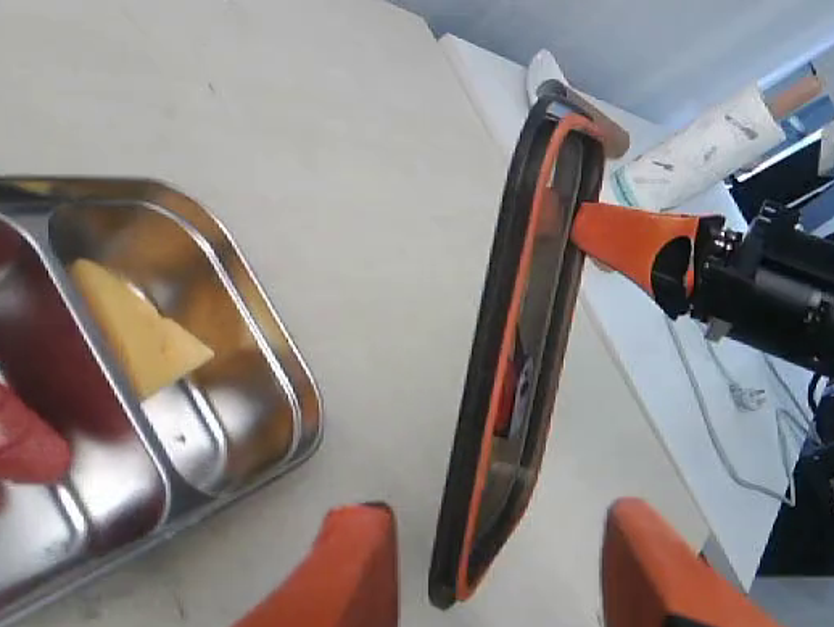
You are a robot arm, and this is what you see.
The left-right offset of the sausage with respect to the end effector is 0.177 m left.
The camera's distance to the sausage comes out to 0.300 m.
